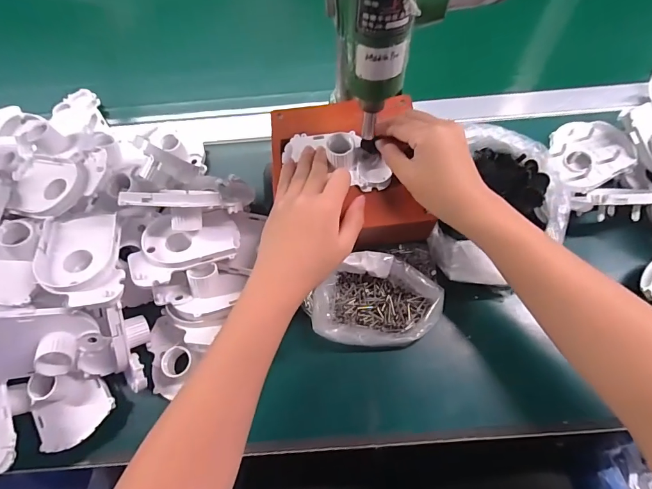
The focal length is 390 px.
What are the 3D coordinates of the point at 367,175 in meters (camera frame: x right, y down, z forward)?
(0.041, -0.067, 0.375)

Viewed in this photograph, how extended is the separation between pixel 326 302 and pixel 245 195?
0.157 m

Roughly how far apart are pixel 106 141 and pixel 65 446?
30.4 centimetres

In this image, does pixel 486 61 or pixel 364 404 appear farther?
pixel 486 61

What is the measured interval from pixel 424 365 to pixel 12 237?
15.31 inches

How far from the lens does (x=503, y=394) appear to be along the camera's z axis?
1.173 ft

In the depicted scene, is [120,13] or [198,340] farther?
[120,13]

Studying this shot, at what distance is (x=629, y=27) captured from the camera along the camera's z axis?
2.605 feet

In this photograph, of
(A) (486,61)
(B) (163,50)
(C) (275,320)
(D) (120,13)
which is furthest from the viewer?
(B) (163,50)

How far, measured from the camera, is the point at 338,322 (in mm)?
378

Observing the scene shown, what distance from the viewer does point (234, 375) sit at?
28.5cm

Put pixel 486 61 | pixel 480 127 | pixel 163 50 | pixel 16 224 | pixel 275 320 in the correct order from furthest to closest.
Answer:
1. pixel 163 50
2. pixel 486 61
3. pixel 480 127
4. pixel 16 224
5. pixel 275 320

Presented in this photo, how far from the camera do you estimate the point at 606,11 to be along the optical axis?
80.1 centimetres

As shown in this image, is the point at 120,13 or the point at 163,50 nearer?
the point at 120,13

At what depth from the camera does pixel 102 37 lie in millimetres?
1400

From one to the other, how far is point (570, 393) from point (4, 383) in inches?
19.56

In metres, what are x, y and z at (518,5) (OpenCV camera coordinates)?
(0.462, -0.574, 0.927)

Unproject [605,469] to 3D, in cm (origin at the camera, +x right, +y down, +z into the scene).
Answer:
(32.3, 26.0, 44.7)

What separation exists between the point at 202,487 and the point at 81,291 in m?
0.184

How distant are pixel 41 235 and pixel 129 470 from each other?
0.216m

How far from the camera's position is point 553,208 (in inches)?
15.44

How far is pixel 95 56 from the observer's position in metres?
1.390

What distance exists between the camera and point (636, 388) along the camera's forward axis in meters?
0.271
